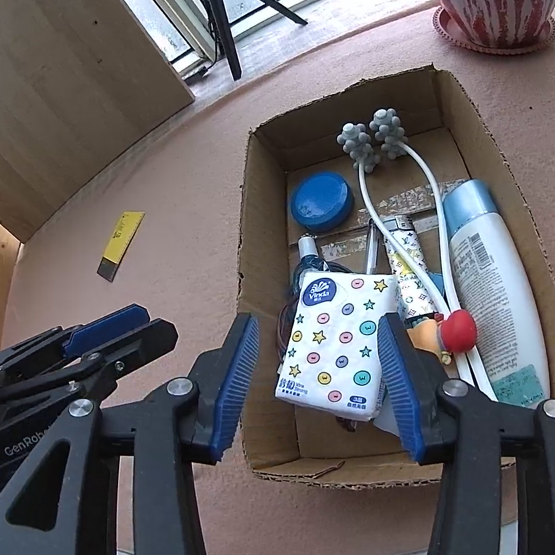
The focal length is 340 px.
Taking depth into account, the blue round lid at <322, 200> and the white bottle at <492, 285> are 14.3 centimetres apart.
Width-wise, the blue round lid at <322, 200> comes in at 4.8 centimetres.
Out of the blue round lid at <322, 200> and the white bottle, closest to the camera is the white bottle.
